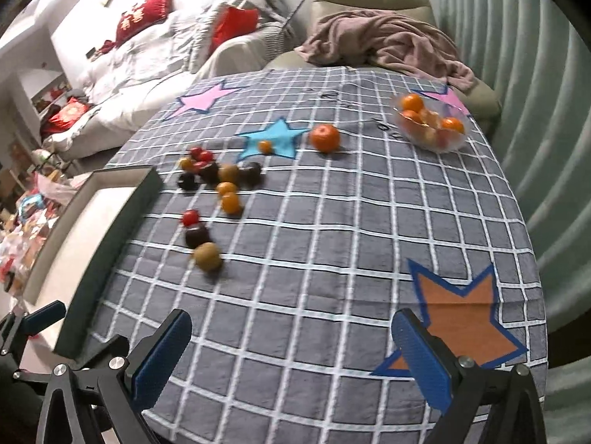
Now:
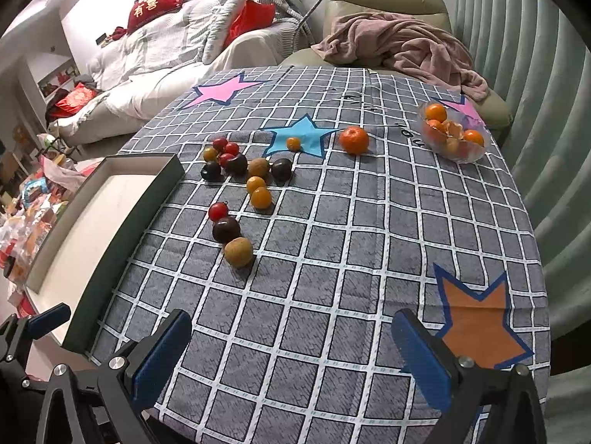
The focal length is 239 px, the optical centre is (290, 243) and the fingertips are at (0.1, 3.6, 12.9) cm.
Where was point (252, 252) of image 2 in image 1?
[219, 257]
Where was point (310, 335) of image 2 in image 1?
[275, 337]
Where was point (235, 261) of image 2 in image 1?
[204, 266]
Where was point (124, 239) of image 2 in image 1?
[107, 250]
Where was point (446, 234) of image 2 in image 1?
[423, 227]
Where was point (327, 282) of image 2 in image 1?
[293, 283]
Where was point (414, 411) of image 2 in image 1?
[388, 416]
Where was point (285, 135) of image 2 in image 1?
[258, 139]
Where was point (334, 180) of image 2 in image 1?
[304, 180]
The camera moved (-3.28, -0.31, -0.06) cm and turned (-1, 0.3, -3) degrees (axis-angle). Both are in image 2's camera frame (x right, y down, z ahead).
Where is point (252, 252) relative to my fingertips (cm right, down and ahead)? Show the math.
In image 1: (219, 257)
Lens distortion: small
With the camera's turn undone = (219, 257) rotated by (1, -0.3, 3) degrees = (217, 249)
Parallax in x = 217 - 252 = -35 px
Pixels from centre = 217 - 290 = -73 px
Depth = (focal length * move right - pixels from centre * move ahead) / parallax = (239 * (-3.28) - (-73) * (-0.06)) / (-35) = (-783.92 - 4.38) / (-35) = -788.3 / (-35) = 22.5 cm
Right of the camera = (x - centre x) * depth / focal length = (252 - 290) * 22.5 / 239 = -3.6 cm
Down from the camera = (y - centre y) * depth / focal length = (252 - 243) * 22.5 / 239 = 0.8 cm
From the fingertips = (right, down, depth) - fingertips = (-3.6, 0.8, 22.5) - (0.1, 3.6, 12.9) = (-3.7, -2.8, 9.6) cm
Is that point where the fingertips would close? no
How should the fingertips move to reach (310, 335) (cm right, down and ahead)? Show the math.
In image 1: (275, 337)
Lens distortion: small
With the camera's turn undone = (275, 337) rotated by (1, -0.3, 3) degrees = (269, 331)
Parallax in x = 269 - 310 = -41 px
Pixels from centre = 269 - 290 = -21 px
Depth = (focal length * move right - pixels from centre * move ahead) / parallax = (239 * (-3.28) - (-21) * (-0.06)) / (-41) = (-783.92 - 1.26) / (-41) = -785.18 / (-41) = 19.2 cm
Right of the camera ≈ 1.7 cm
Down from the camera ≈ 7.8 cm
From the fingertips = (right, down, depth) - fingertips = (1.7, 7.8, 19.2) - (0.1, 3.6, 12.9) = (1.6, 4.2, 6.3) cm
Is that point where the fingertips would close? no
